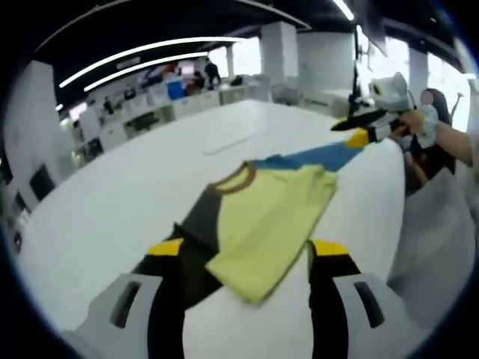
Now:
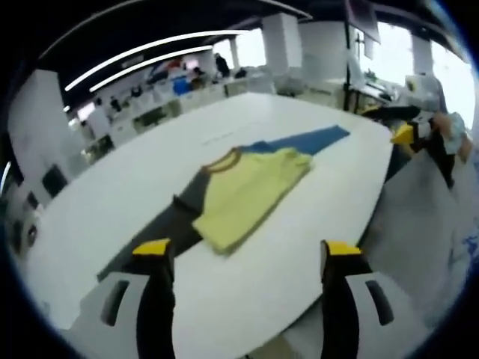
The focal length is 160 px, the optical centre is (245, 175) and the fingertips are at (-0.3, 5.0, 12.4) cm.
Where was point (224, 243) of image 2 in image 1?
[252, 290]
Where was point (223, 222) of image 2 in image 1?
[248, 263]
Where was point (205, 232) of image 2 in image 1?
[226, 278]
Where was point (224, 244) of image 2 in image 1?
[252, 291]
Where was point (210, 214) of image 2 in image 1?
[229, 253]
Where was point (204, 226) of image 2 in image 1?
[224, 269]
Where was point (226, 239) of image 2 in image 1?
[254, 286]
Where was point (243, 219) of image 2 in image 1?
[274, 258]
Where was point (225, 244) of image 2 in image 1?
[253, 293]
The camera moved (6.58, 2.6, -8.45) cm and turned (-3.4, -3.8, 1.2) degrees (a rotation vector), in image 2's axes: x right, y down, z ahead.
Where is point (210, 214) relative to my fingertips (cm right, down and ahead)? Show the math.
In image 1: (229, 253)
Lens distortion: small
Corrected for the turn = (229, 253) rotated by (3.4, 3.8, -1.2) degrees = (241, 241)
Disparity in x = 241 - 210 = 31 px
Pixels from centre = 241 - 245 = -4 px
Depth = (focal length · move right - pixels from centre · move ahead) / disparity = (160 · 6.58 - (-4) · (-8.45)) / 31 = (1052.8 - 33.8) / 31 = 1019 / 31 = 32.9 cm
Right of the camera ≈ -7.6 cm
Down from the camera ≈ 8.3 cm
From the fingertips = (right, down, depth) - fingertips = (-7.6, 8.3, 32.9) - (-0.3, 5.0, 12.4) = (-7.3, 3.3, 20.5) cm
Between the fingers? no
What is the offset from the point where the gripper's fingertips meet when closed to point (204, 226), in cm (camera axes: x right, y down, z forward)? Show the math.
In image 1: (224, 269)
Lens distortion: noticeable, but triangulation still works here
Corrected for the turn = (224, 269) rotated by (3.4, 3.8, -1.2) degrees = (237, 256)
Disparity in x = 237 - 204 = 33 px
Pixels from centre = 237 - 245 = -8 px
Depth = (focal length · move right - pixels from centre · move ahead) / disparity = (160 · 6.58 - (-8) · (-8.45)) / 33 = (1052.8 - 67.6) / 33 = 985.2 / 33 = 29.9 cm
Right of the camera ≈ -8.2 cm
Down from the camera ≈ 10.0 cm
From the fingertips = (right, down, depth) - fingertips = (-8.2, 10.0, 29.9) - (-0.3, 5.0, 12.4) = (-7.9, 5.0, 17.5) cm
Between the fingers? no
